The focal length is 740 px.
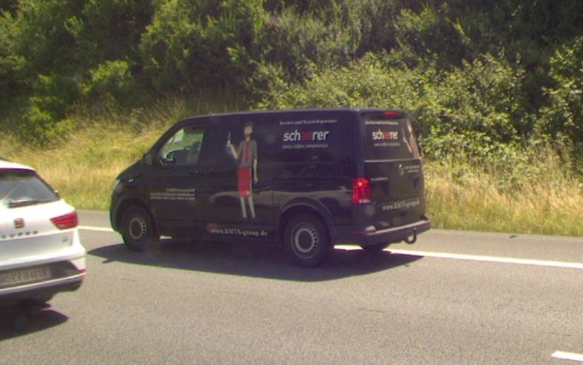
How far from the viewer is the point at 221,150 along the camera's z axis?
1007 cm

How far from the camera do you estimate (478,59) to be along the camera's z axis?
2066cm

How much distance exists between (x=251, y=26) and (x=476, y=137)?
11730 mm

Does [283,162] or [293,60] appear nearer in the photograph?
[283,162]

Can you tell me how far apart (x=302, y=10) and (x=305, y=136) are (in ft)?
64.8

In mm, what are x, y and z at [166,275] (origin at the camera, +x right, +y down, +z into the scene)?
(-1460, 1041, 8990)

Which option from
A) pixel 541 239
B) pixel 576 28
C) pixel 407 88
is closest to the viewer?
pixel 541 239

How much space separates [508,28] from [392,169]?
14605 millimetres

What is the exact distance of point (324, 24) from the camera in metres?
26.1

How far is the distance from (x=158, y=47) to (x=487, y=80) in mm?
15103

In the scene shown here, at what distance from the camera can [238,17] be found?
28.3m

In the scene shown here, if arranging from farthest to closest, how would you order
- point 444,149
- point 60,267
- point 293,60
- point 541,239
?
point 293,60
point 444,149
point 541,239
point 60,267

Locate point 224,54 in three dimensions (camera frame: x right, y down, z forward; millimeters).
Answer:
(-2520, -4673, 28348)

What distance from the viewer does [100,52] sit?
3210 centimetres

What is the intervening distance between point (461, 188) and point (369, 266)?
7343 millimetres

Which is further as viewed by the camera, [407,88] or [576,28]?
[576,28]

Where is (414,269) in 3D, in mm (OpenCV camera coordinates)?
(1504, 1002, 8951)

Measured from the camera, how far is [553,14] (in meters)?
22.8

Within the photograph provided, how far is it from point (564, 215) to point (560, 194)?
59.7 inches

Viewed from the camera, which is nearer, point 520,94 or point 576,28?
point 520,94

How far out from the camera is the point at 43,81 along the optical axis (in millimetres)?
32549

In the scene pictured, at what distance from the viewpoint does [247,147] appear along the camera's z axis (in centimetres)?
981

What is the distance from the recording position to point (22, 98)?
32.8 m
